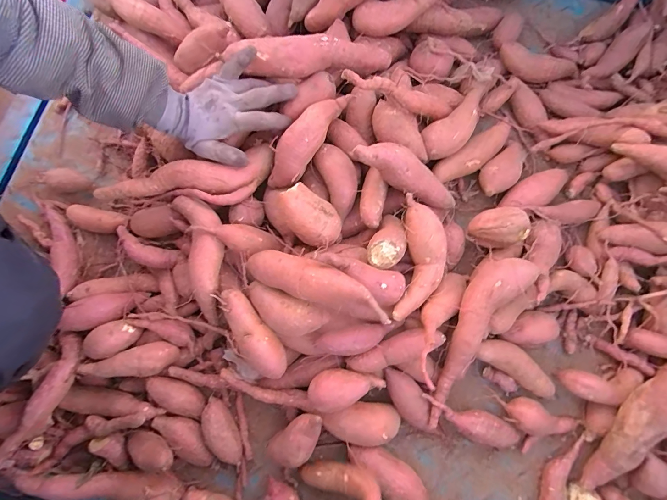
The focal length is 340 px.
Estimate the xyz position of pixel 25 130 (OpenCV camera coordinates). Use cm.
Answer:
(-51.2, -19.8, 55.8)

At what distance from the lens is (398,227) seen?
0.433 m

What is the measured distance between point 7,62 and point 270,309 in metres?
0.340

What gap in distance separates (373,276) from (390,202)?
14.2 centimetres

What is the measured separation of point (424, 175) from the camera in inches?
16.89

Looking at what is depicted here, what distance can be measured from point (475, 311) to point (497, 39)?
450mm

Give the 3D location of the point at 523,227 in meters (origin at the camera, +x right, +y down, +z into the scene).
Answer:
(0.242, -0.028, 0.429)

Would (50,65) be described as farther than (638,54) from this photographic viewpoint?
No

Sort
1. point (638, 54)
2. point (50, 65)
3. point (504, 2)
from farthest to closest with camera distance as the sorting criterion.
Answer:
point (504, 2) → point (638, 54) → point (50, 65)

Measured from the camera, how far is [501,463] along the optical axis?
448 mm

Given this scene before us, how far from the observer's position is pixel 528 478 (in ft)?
1.463

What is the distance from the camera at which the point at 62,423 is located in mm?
442

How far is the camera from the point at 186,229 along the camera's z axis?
0.446 metres

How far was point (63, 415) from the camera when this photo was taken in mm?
441

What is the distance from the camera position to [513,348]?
435 millimetres

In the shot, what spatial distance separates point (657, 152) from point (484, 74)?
0.241 m

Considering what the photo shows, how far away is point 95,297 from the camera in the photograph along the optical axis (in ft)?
1.432

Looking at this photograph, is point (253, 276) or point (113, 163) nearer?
point (253, 276)

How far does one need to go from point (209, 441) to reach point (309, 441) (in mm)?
129

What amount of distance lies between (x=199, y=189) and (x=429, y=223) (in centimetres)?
29.2

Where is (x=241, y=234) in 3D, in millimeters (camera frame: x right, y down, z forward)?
(-114, -20, 414)

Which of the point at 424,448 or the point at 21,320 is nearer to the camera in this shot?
the point at 21,320

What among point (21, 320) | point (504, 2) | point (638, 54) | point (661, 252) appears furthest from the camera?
point (504, 2)
